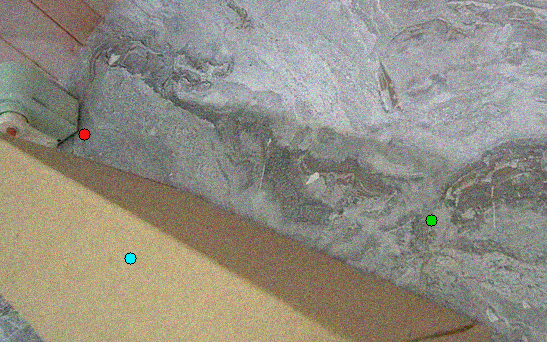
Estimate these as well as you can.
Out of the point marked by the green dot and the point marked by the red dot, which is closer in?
the point marked by the green dot
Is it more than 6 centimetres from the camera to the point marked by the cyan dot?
yes
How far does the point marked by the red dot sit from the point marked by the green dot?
approx. 43.6 centimetres
